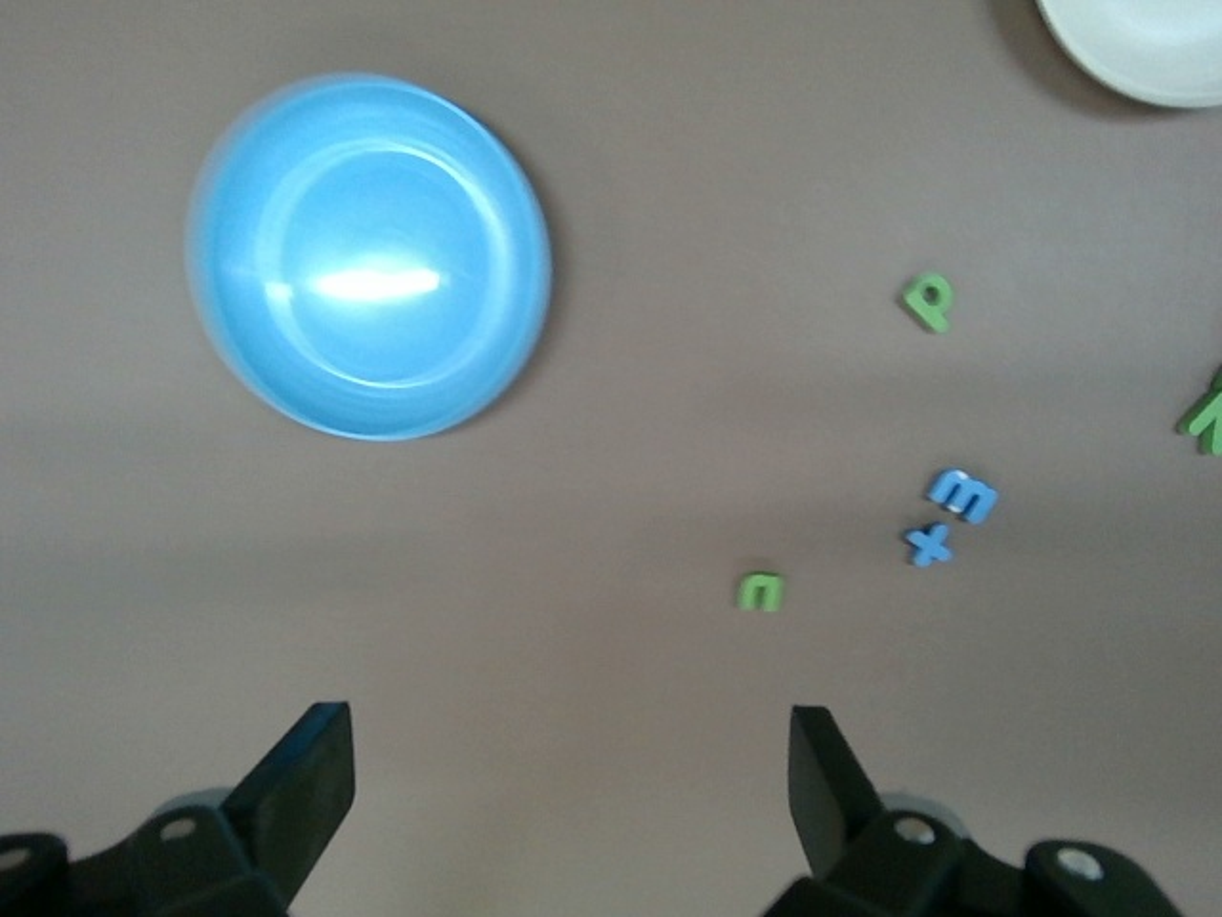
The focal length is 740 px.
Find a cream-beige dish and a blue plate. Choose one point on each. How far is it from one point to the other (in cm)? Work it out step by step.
Cream-beige dish: at (1144, 37), depth ≈ 40.9 cm
Blue plate: at (369, 258), depth ≈ 43.6 cm
Offset in the image plane ≈ 45.5 cm
Depth offset = 43.6 − 40.9 = 2.7 cm
Distance = √(offset in the image plane² + depth offset²) = √(45.5² + 2.7²) = 45.6 cm
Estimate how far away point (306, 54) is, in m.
0.421
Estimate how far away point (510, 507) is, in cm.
46.8
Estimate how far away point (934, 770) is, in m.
0.501
